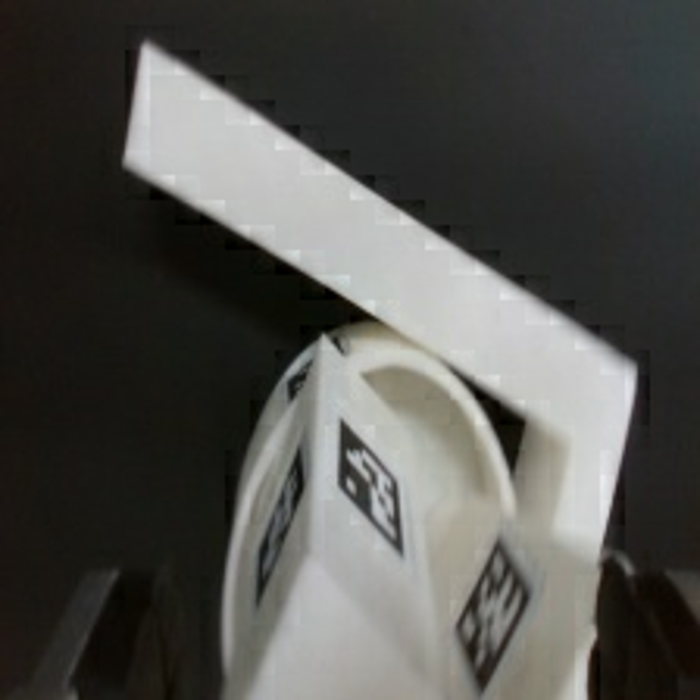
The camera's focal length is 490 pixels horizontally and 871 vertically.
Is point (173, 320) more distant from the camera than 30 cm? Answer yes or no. no
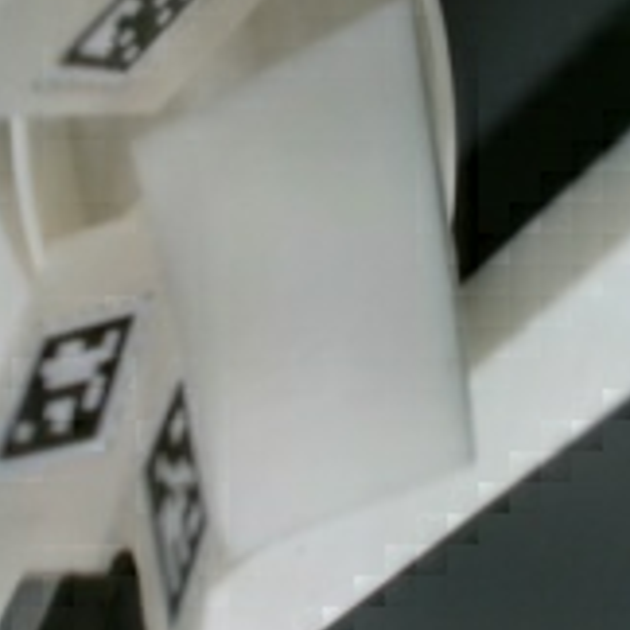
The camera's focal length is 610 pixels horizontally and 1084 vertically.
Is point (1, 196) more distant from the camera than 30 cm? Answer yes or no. no
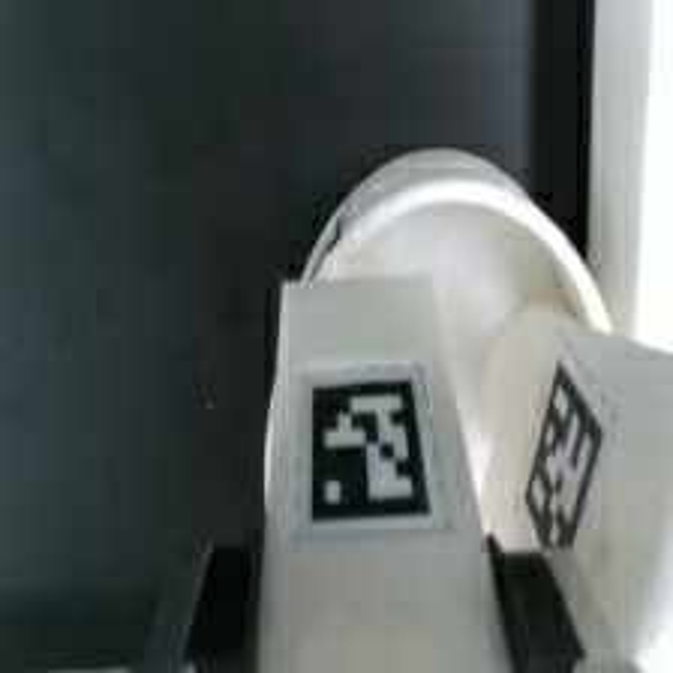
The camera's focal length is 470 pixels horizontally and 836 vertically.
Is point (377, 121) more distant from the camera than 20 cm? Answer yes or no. no
